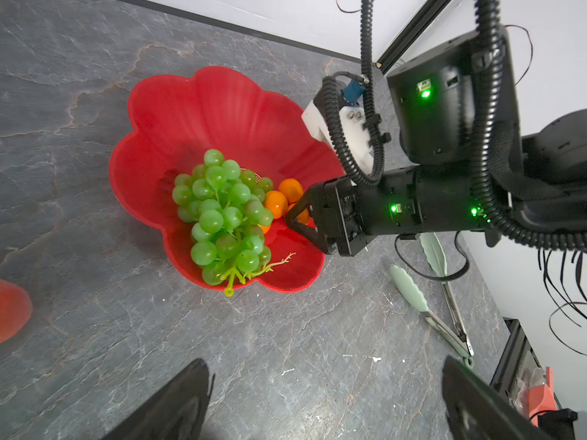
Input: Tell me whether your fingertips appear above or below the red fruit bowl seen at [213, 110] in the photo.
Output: The fingertips appear below the red fruit bowl seen at [213, 110] in the photo.
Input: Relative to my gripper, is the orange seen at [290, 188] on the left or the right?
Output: Left, judging by the image.
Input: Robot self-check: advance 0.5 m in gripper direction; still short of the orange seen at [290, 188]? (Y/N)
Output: N
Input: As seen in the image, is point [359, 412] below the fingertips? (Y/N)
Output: Y.
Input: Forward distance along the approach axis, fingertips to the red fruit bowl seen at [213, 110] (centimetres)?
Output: That'd be 26.3 cm.
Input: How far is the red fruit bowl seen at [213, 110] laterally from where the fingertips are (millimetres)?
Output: Something like 130 mm to the left.
